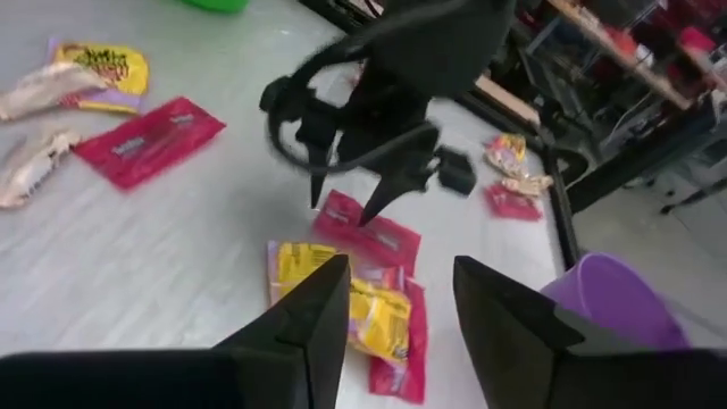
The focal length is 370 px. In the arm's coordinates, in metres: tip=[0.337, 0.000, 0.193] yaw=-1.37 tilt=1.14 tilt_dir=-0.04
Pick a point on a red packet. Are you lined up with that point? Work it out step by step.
Red packet: pixel (155, 140)
Going straight down, the gripper lands: below the image
Gap right in the image ≈ -0.121 m
Gap up in the image ≈ 0.188 m
Image right, in the arm's axes = (cos(yaw), sin(yaw)) = (cos(-1.37), sin(-1.37)) = (0.199, -0.980)
Image up, in the arm's axes = (-sin(yaw), cos(yaw)) = (0.980, 0.199)
Move = gap right * image right + gap up * image up = -0.121 * (0.199, -0.980) + 0.188 * (0.980, 0.199) = (0.160, 0.156) m
Target = tip + move = (0.337, 0.000) + (0.160, 0.156) = (0.497, 0.156) m
Length of the move = sqrt(0.160^2 + 0.156^2) = 0.223 m
Lined up (within 0.02 m)? 0.223 >= 0.02, so no
